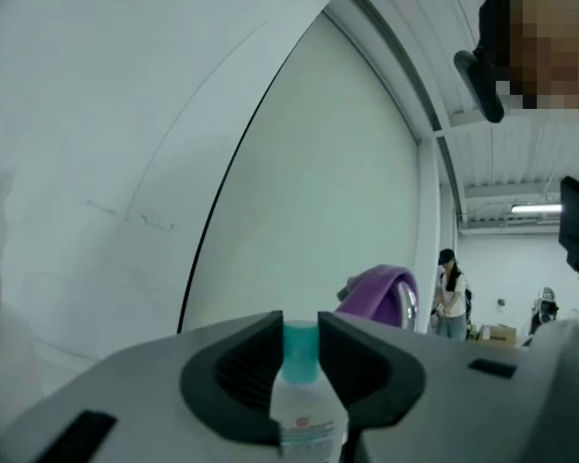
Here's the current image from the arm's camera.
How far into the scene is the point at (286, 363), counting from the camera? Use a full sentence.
From the lens, the point at (286, 363) is about 9.7 centimeters away.
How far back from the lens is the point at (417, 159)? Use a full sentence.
The camera is separated from the point at (417, 159) by 147.3 centimeters.
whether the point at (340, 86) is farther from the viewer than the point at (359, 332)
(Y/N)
Y.
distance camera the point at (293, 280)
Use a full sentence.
The z-distance from the camera to the point at (293, 280) is 53.2 centimeters.
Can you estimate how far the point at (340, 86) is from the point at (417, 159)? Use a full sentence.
The real-world distance between the point at (417, 159) and the point at (340, 86) is approximately 132.0 centimeters.
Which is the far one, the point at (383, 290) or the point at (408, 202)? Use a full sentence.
Measured from the camera, the farther of the point at (383, 290) and the point at (408, 202) is the point at (408, 202).
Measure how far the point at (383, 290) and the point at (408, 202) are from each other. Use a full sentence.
The Euclidean distance from the point at (383, 290) to the point at (408, 202) measures 130.4 centimeters.
